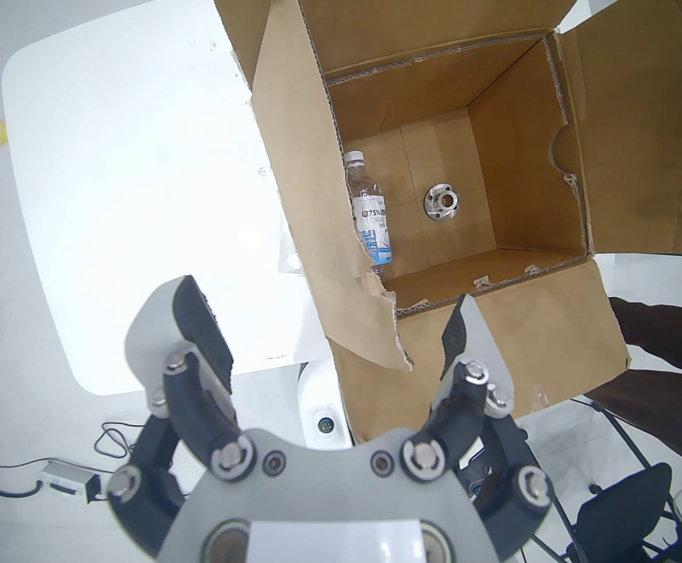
Q1. what is the distance from camera to the flange at pixel column 443, row 202 minus the distance to the boxed bottle at pixel column 371, row 214
Report lengths in inches.
A1. 2.2

Q2. please estimate depth for the point at column 545, row 421
Report lengths in inches.
A2. 45.9

Q3. Is distance camera to the point at column 424, row 196 smaller than 8 inches? True or false?
A3. false

Q4. What depth would a depth sensor at the camera report for the point at column 551, row 198 (inches)?
A4. 11.2

Q5. The point at column 438, row 256 or the point at column 540, row 417: which one is nearer the camera?
A5. point at column 438, row 256

Q6. Determine whether the point at column 397, row 187 is positioned at a distance of less than 20 inches from the camera. True or false?
A6. true

